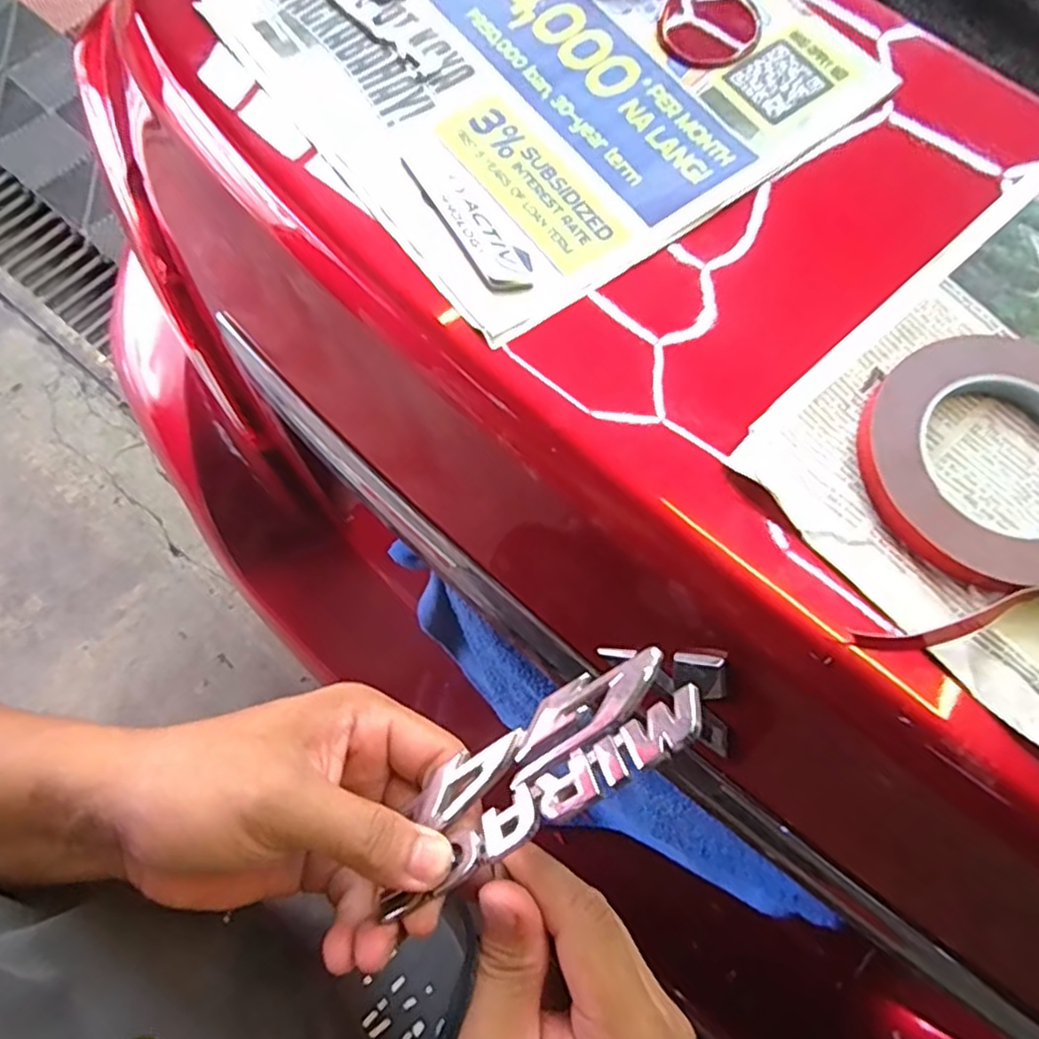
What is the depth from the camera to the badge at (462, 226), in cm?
36.4
